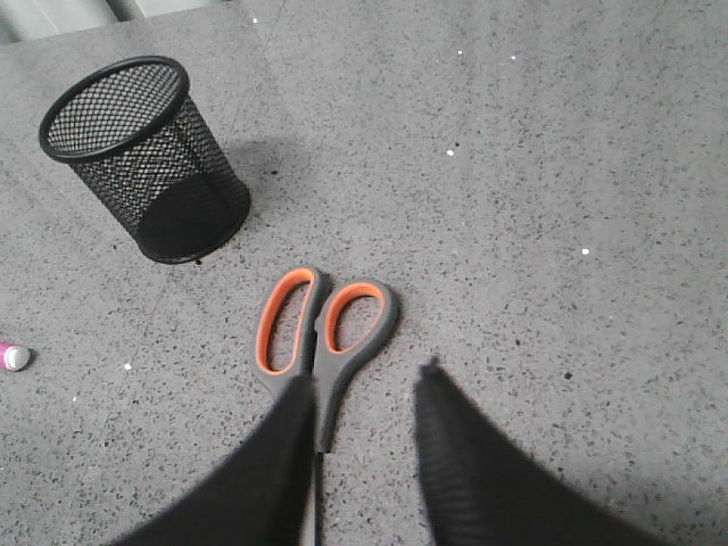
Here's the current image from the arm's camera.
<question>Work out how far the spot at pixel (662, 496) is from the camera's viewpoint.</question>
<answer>Looks like 21.3 centimeters.</answer>
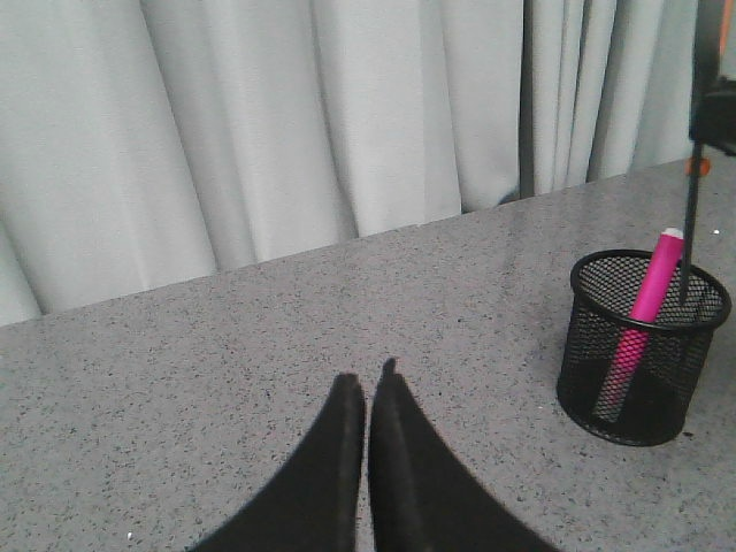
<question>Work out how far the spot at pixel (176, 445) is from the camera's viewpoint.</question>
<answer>Looks like 38.0 centimeters.</answer>
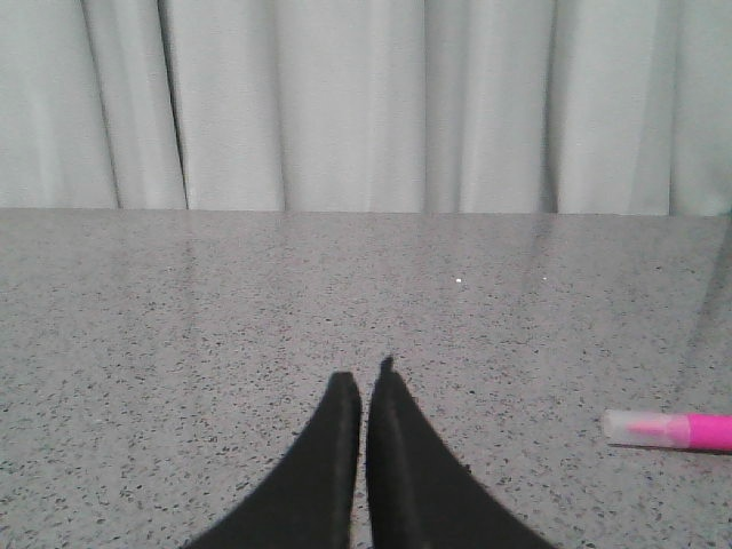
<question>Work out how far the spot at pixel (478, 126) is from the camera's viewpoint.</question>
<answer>Looks like 61.0 centimeters.</answer>
